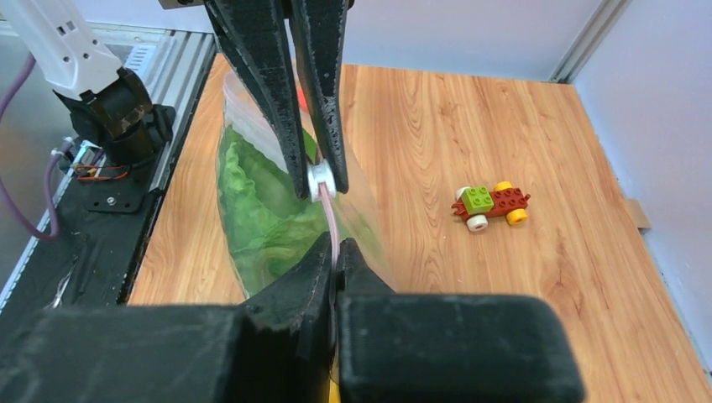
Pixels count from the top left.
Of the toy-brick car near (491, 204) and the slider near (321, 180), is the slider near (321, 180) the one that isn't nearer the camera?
no
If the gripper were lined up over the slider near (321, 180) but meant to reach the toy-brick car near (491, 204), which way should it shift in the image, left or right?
right
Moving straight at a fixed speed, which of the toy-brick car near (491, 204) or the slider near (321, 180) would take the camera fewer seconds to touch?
the slider
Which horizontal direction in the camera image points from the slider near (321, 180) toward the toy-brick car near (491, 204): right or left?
right
